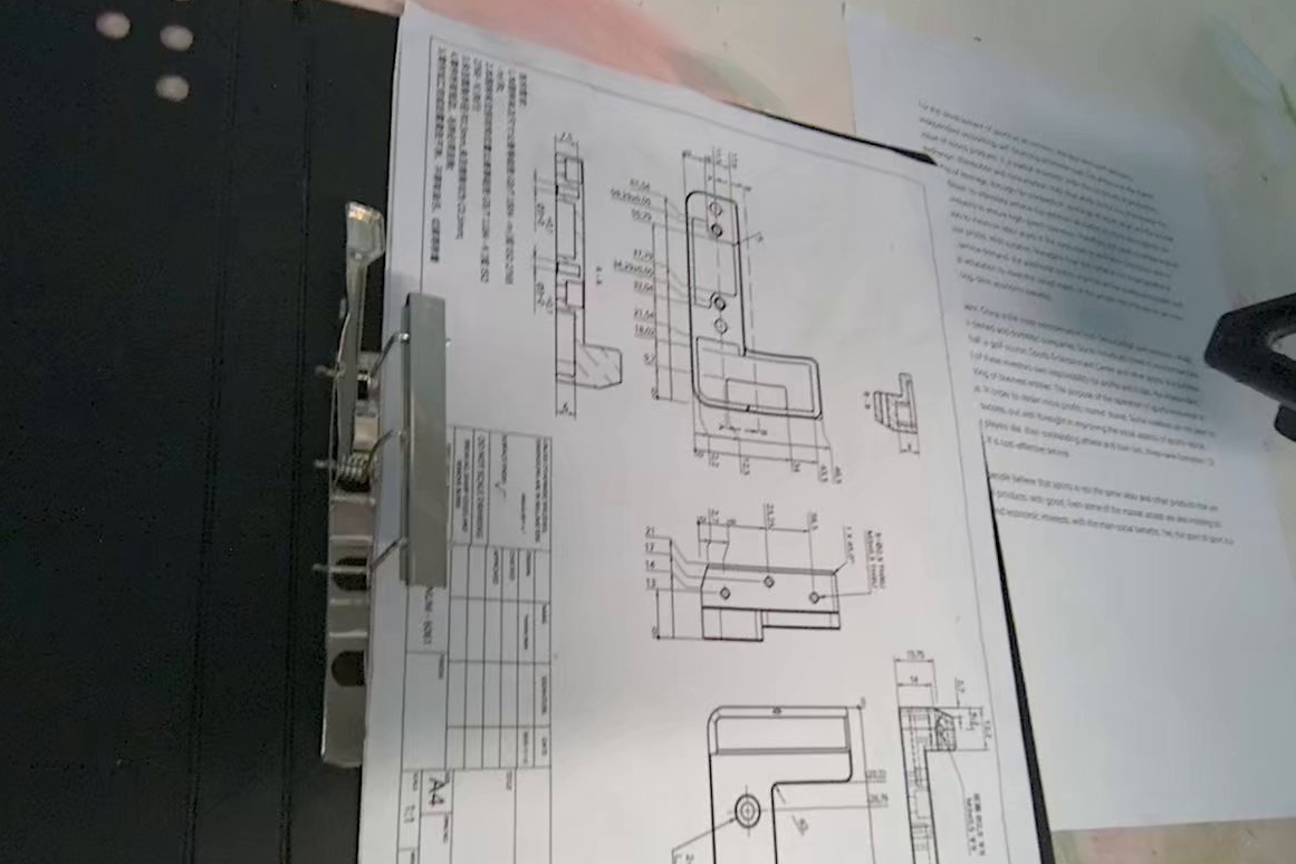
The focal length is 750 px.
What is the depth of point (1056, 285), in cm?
31.6
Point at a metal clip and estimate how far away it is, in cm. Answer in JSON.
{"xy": [386, 441], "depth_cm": 19.6}
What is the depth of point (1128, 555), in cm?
29.4
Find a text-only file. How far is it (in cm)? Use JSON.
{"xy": [1151, 547], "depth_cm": 30.0}
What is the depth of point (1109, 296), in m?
0.326
